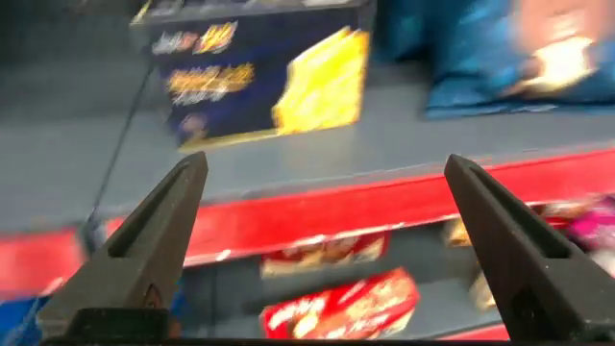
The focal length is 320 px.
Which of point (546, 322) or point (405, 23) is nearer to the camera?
point (546, 322)

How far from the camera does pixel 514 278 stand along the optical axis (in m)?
0.082

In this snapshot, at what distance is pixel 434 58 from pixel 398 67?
76mm

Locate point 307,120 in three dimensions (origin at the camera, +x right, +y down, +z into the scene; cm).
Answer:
(0.0, -5.0, 30.7)

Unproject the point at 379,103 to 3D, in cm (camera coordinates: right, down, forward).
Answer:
(7.8, -7.5, 34.4)

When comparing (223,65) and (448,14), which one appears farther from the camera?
(448,14)

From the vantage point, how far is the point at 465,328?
1.912ft

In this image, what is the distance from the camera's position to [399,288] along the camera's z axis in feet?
1.672

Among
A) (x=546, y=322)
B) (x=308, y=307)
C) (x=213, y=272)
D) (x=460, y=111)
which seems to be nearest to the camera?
(x=546, y=322)

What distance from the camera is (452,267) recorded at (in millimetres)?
662

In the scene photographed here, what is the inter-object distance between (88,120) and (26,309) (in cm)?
34.7

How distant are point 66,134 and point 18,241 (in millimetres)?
125

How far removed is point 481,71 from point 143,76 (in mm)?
388

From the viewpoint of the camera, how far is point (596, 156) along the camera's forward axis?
0.918 feet

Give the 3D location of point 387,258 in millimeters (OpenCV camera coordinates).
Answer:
(172, 185, 672)

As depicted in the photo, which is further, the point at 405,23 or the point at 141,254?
the point at 405,23

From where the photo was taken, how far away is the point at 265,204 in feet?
0.805

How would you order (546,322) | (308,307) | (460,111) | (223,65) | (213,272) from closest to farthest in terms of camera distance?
(546,322), (223,65), (460,111), (308,307), (213,272)

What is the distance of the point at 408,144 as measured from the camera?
0.286m

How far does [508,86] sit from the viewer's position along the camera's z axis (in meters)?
0.292

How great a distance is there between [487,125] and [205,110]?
26.6 cm

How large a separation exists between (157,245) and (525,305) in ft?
0.307

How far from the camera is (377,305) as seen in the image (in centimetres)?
49.0
